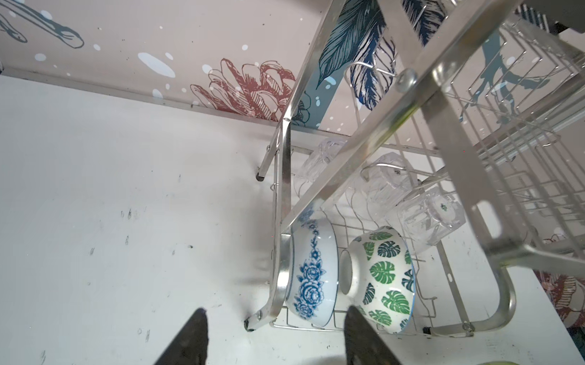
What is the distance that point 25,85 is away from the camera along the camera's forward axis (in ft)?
1.20

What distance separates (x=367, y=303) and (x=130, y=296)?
0.29 m

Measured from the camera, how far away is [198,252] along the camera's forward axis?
13.67 inches

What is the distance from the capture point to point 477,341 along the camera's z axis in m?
0.46

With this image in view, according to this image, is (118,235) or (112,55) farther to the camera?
(112,55)

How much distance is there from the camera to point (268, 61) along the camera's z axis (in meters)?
0.46

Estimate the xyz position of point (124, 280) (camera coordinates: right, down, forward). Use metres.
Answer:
(-0.216, 0.117, 0.296)

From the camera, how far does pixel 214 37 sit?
41.2 centimetres

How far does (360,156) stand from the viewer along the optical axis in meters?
0.16

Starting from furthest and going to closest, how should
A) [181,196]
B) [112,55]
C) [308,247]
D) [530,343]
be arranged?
[530,343]
[112,55]
[181,196]
[308,247]

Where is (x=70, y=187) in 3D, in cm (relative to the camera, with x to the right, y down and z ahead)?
(-31.7, 0.6, 32.1)

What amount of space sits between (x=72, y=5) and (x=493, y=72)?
802mm

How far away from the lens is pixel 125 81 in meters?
0.44

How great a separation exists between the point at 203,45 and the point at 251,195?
0.872ft

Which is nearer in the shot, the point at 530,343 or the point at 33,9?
the point at 33,9

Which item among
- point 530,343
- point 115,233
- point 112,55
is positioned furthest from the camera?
point 530,343

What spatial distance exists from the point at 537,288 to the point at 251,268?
67.2 centimetres

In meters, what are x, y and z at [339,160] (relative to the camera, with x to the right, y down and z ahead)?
(0.033, -0.015, 0.175)

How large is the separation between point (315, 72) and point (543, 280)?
751 mm

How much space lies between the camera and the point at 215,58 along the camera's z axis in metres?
0.44

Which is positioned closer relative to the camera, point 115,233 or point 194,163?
point 115,233

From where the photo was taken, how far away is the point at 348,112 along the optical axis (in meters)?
0.59

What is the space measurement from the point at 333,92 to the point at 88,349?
1.841 ft
